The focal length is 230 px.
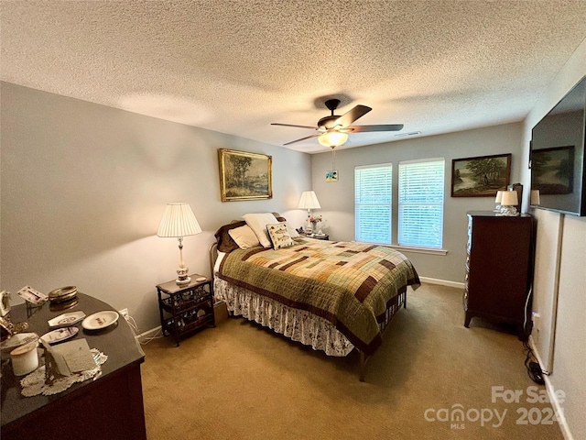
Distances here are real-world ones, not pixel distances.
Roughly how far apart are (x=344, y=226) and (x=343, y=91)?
3.07 m

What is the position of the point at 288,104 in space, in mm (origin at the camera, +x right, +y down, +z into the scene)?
(-42, -1158, 2361)

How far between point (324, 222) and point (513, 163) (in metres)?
3.06

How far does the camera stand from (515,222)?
7.58 ft

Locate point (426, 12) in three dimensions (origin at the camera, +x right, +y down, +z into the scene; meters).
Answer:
(0.68, -1.05, 1.19)

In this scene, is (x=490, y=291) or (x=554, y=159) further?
(x=490, y=291)

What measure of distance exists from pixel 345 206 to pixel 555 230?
3.10 m

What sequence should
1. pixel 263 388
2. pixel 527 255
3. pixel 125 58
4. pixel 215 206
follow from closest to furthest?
pixel 125 58 → pixel 263 388 → pixel 527 255 → pixel 215 206

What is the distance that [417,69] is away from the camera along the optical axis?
1.73m

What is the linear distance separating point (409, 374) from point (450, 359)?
1.55 feet

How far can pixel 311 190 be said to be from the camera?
16.8 ft

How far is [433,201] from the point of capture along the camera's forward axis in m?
3.75

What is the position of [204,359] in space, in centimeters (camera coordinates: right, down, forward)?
(-83, 131, 219)

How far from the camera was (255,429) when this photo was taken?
151 cm

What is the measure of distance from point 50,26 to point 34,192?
1.33 metres

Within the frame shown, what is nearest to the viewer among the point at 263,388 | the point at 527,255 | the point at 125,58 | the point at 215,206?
the point at 125,58

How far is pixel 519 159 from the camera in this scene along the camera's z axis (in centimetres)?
307

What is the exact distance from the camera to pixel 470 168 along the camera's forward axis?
3406mm

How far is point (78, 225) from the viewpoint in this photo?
83.2 inches

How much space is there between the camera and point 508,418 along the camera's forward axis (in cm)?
155

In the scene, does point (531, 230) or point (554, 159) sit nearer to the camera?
point (554, 159)

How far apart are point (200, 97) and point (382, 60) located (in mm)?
1553
